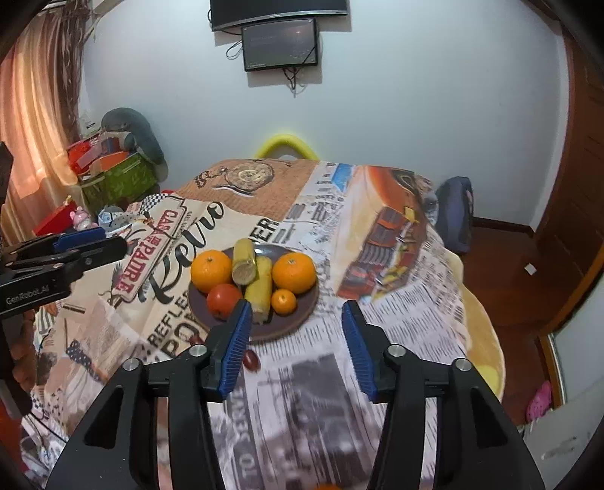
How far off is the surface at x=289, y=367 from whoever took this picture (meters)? ~0.254 metres
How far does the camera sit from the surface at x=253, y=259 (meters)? ~0.314 metres
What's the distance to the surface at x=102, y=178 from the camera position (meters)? ~1.033 metres
